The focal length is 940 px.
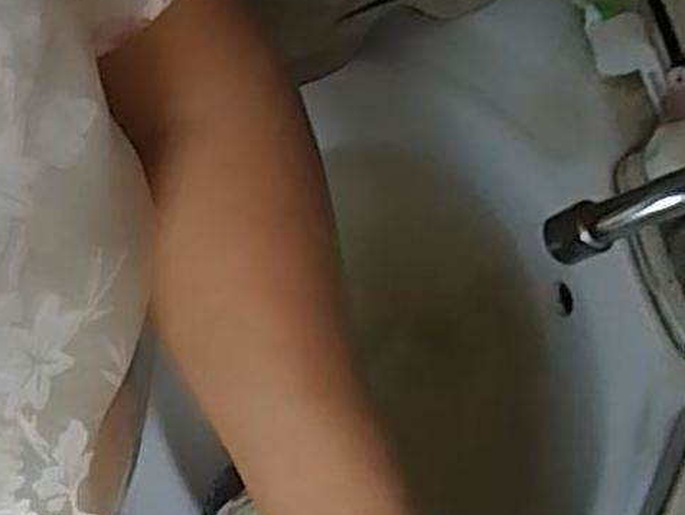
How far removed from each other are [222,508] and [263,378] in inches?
6.05

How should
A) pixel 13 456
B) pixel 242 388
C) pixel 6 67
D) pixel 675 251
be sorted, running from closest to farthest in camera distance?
pixel 6 67 → pixel 13 456 → pixel 242 388 → pixel 675 251

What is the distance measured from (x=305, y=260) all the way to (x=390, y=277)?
1.015ft

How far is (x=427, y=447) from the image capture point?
618 mm

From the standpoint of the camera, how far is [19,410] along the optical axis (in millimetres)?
204

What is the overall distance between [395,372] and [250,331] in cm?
31.3

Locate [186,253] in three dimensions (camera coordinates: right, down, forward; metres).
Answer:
(-0.055, -0.001, 0.325)

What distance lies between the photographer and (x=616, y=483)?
0.561 m

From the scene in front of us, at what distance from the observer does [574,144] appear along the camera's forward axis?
598 millimetres

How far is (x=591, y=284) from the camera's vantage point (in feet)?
1.964

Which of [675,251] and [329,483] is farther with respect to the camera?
[675,251]

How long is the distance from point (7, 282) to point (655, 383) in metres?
0.470

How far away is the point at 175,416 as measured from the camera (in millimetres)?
578

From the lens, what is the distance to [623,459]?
1.857 feet

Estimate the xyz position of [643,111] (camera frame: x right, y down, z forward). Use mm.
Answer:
(186, -90, 610)

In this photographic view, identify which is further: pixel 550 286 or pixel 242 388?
pixel 550 286

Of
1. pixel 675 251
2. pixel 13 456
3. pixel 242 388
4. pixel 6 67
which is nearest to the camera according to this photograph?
pixel 6 67

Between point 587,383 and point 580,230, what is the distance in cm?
22.3

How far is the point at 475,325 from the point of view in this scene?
0.624m

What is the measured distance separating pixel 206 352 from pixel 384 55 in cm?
32.2

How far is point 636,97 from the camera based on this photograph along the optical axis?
0.611 m

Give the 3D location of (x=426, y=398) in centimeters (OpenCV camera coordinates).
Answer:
(5.5, 9.4, 62.7)

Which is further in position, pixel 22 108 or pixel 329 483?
pixel 329 483
